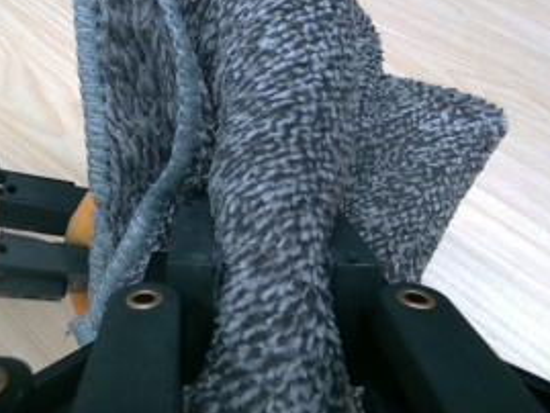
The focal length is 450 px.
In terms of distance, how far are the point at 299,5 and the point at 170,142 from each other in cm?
3.7

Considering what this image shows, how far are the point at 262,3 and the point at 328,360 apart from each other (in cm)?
6.4

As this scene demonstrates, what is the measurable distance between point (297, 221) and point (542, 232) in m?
0.226

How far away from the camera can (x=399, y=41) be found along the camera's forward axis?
1.025 feet

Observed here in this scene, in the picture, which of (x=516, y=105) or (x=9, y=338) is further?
(x=516, y=105)

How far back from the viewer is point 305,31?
82 millimetres

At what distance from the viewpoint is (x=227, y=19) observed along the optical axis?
8.6 cm

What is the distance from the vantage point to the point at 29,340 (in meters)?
0.209

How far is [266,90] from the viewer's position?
8.1 centimetres

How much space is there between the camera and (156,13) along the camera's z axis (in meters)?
0.085

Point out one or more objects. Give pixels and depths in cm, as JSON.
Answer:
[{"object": "grey cloth", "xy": [275, 78], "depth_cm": 8.1}]

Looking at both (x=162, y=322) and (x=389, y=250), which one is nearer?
(x=162, y=322)

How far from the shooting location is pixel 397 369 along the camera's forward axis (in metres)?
0.065

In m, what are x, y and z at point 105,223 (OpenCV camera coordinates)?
(-0.037, 0.004, 0.094)

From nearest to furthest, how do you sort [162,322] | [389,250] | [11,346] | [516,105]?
[162,322] < [389,250] < [11,346] < [516,105]

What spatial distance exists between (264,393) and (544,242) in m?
0.234

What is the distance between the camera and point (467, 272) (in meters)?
0.242

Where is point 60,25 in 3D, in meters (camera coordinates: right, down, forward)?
(-0.157, -0.133, 0.304)
